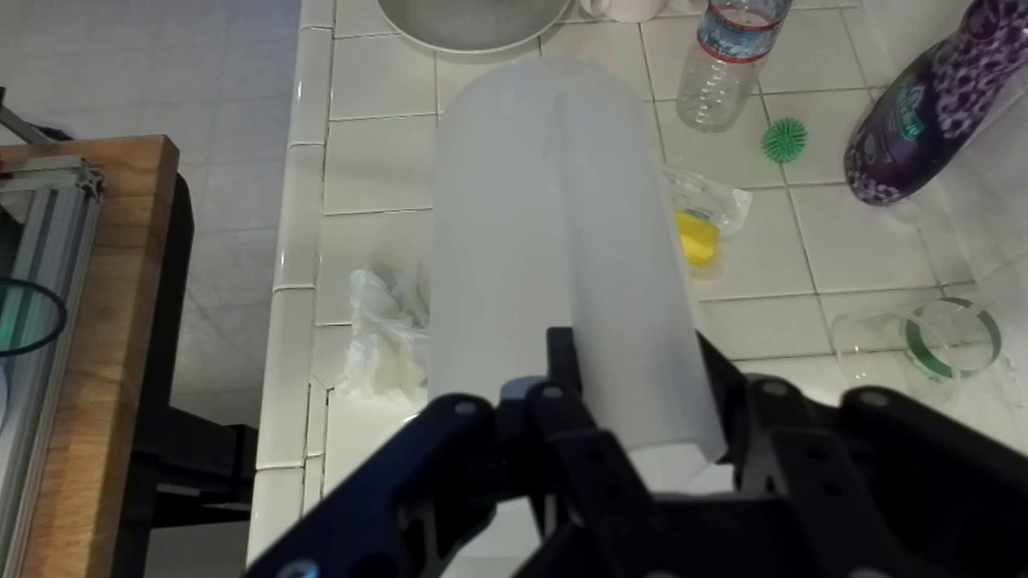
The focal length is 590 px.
| more remote of the green spiky ball and the purple bottle | green spiky ball |
| the green spiky ball width, estimated (inches) | 1.6 |
| nearer item, the crumpled white sheet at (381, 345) vs the counter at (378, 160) | crumpled white sheet |
